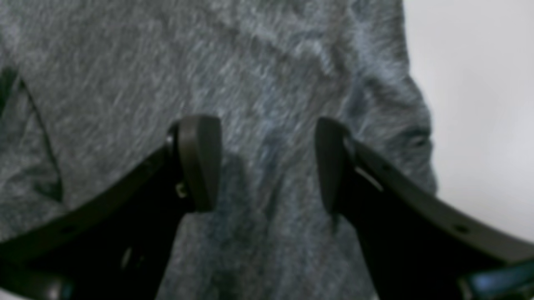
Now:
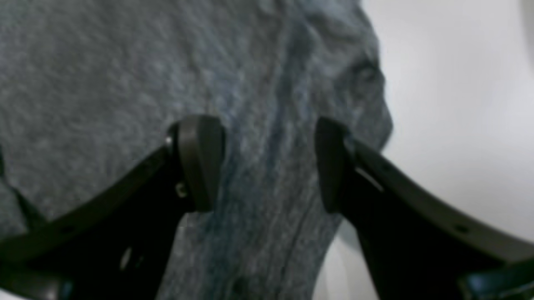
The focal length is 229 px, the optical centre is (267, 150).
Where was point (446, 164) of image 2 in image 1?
hidden
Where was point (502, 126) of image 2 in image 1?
[528, 197]
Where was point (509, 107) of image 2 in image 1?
out of view
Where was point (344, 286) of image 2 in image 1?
out of view
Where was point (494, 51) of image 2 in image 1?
[525, 125]
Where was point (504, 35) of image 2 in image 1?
out of view
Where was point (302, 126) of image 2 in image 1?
moved
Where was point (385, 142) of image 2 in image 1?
hidden
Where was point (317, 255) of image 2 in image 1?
moved
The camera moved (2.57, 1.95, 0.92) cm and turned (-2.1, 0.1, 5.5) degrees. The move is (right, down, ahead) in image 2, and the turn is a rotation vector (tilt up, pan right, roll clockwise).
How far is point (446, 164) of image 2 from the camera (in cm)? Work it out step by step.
In image 1: hidden, so can't triangulate
Depth ≈ 11.5 cm
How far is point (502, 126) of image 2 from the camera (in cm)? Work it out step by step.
In image 1: (528, 197)
Lens distortion: too large to triangulate
Depth ≈ 11.6 cm
